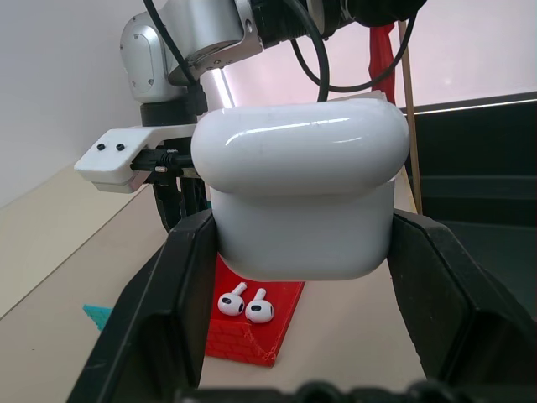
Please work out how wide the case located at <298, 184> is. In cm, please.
5
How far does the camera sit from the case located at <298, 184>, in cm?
8
